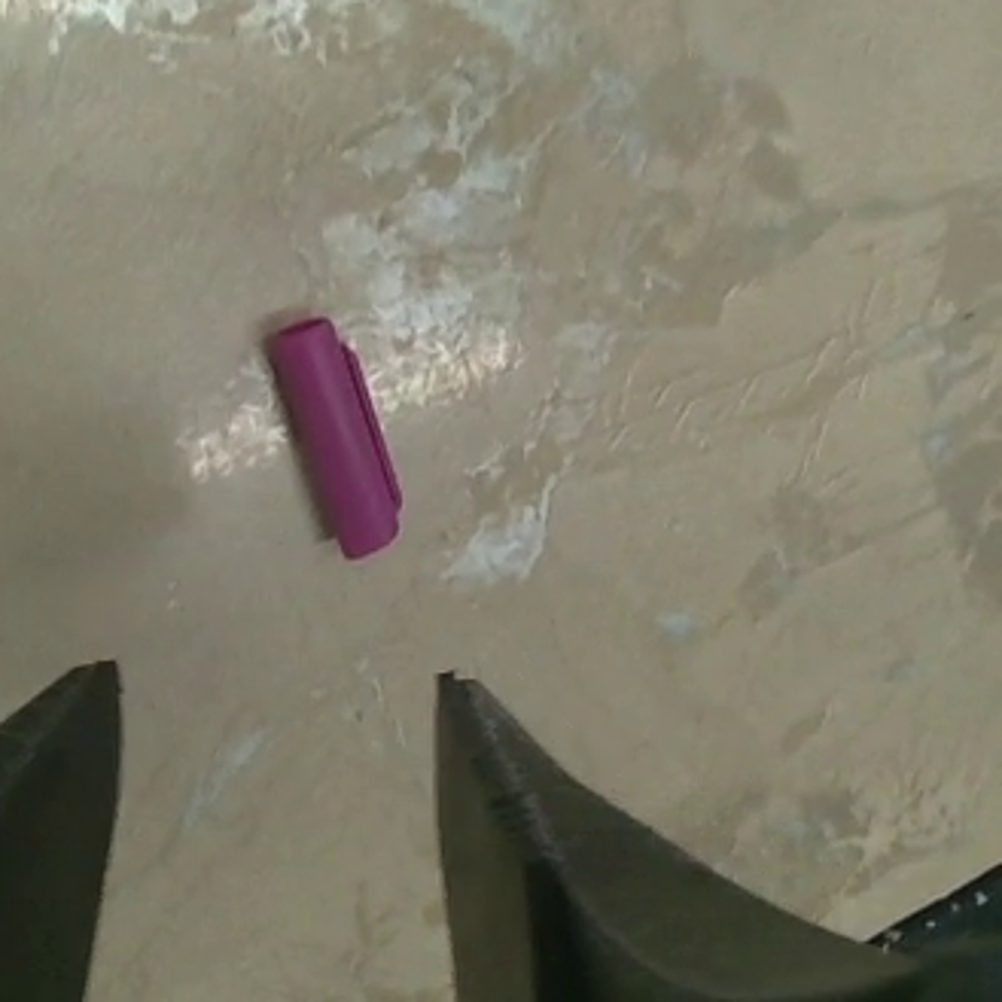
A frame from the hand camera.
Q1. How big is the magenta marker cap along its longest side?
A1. ~0.042m.

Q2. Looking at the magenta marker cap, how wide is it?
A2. ~0.014m.

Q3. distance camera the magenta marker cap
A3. ~0.202m.

